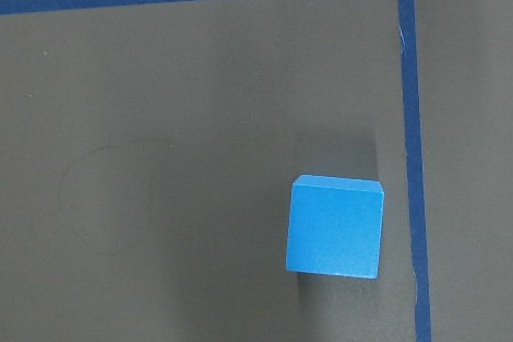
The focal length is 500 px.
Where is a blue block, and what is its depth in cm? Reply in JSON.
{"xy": [336, 212], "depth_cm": 27.7}
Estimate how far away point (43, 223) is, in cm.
33.3
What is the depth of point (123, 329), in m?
0.336
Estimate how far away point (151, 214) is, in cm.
33.0
